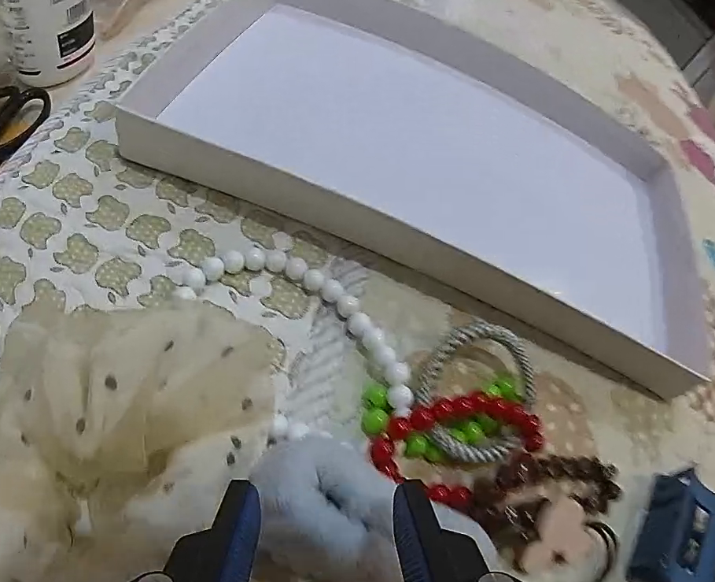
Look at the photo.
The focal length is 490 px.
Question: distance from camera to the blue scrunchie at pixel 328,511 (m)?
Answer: About 0.123 m.

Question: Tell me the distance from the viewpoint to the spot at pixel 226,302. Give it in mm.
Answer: About 194 mm.

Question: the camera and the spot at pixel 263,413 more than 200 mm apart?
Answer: No.

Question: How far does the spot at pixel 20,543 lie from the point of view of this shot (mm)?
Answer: About 99 mm.

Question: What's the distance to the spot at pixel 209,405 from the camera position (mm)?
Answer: About 142 mm.

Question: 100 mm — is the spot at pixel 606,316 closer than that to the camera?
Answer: No.

